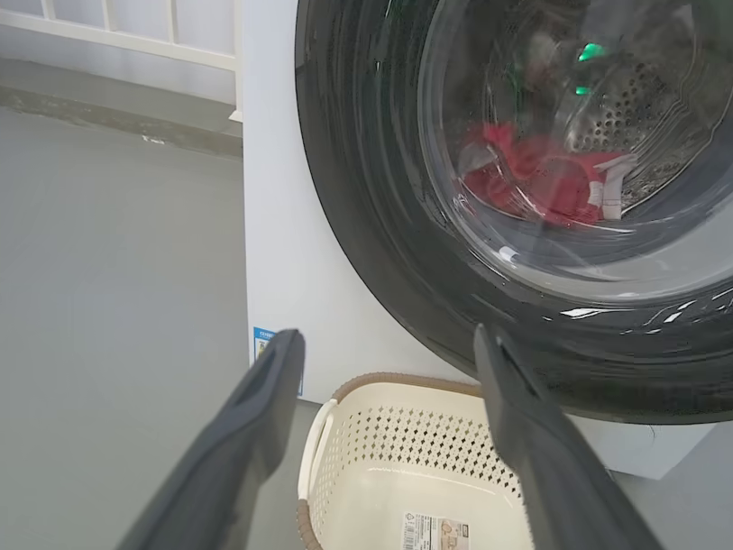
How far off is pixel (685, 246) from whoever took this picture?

38.2 cm.

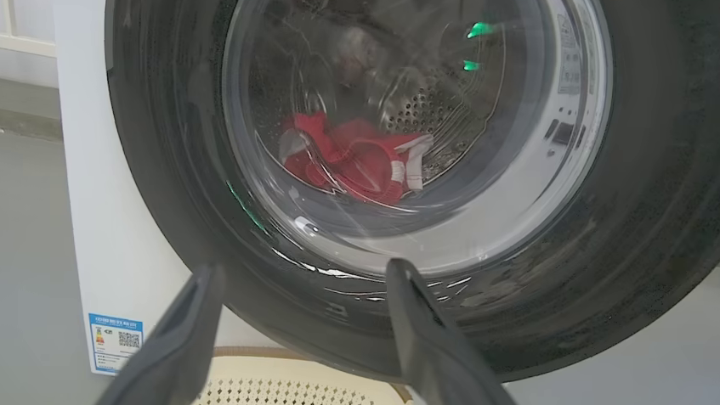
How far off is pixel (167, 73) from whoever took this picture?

32.3 cm.

